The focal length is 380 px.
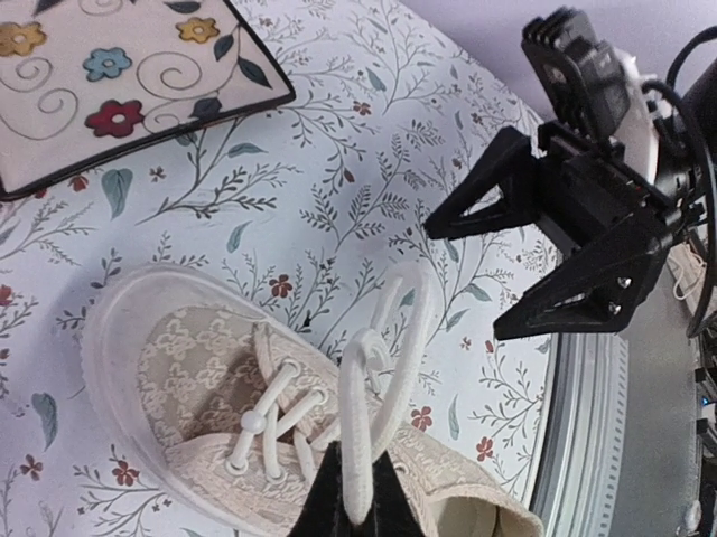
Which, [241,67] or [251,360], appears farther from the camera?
[241,67]

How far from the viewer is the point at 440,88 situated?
387 mm

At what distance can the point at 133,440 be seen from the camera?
0.385 feet

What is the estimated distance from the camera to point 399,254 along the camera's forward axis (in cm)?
27.0

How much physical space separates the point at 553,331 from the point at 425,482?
9.1 centimetres

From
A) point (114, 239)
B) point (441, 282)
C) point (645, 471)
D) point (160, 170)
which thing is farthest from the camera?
point (645, 471)

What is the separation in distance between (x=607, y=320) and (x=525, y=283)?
174 mm

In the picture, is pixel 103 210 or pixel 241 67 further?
pixel 241 67

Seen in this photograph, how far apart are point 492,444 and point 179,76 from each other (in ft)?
1.13

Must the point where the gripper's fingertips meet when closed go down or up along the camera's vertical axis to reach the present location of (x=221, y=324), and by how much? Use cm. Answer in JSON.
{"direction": "up", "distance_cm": 2.7}

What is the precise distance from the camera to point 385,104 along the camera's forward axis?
328 mm

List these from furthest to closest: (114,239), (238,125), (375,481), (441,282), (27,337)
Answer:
(441,282) → (238,125) → (114,239) → (27,337) → (375,481)

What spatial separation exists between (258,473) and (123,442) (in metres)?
0.06

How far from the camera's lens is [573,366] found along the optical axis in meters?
0.33

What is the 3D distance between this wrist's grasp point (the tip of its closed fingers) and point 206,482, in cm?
7.1

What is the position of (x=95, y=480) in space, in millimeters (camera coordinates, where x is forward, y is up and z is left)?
(133, -104, 125)

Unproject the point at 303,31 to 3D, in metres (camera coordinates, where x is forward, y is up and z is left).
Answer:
(0.317, 0.221, 0.050)

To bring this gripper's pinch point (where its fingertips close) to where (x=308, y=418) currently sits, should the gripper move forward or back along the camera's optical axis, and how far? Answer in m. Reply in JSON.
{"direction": "forward", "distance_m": 0.050}

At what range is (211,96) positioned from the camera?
0.746 ft

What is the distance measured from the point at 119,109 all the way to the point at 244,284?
13.9 cm

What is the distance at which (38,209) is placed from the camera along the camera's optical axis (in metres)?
0.16

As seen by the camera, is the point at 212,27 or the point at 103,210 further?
the point at 212,27

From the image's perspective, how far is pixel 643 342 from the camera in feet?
1.42

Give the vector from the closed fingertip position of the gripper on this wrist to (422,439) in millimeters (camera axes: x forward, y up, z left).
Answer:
(67, -29, -30)

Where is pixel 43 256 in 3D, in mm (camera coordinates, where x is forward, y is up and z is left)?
(157, 4, 166)

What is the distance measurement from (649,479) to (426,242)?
45.1 cm

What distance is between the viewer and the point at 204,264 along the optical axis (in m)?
0.20
